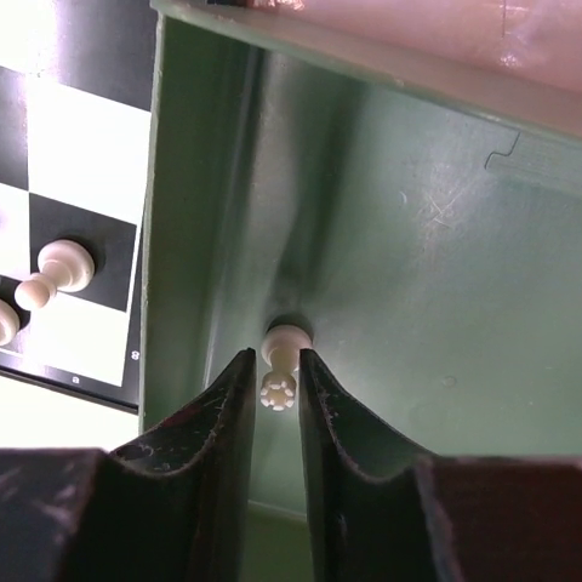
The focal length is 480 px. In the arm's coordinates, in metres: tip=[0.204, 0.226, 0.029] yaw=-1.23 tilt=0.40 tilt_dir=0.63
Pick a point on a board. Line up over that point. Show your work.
Board: at (27, 100)
Spot straight below the gripper: (277, 359)
Offset right in the picture ≈ -0.064 m
Offset up in the picture ≈ 0.075 m
Picture right, in the arm's axes = (cos(yaw), sin(yaw)) = (cos(-1.23), sin(-1.23)) = (0.334, -0.942)
Picture up, in the arm's axes = (-sin(yaw), cos(yaw)) = (0.942, 0.334)
Move = offset right × picture right + offset up × picture up = -0.064 × (0.334, -0.942) + 0.075 × (0.942, 0.334) = (0.049, 0.085) m
Goal = tip + move = (0.204, 0.226) + (0.049, 0.085) = (0.253, 0.311) m
Length of the move = √(0.049² + 0.085²) = 0.098 m
Lined up before the move (within 0.02 m)? 0.098 ≥ 0.02, so no
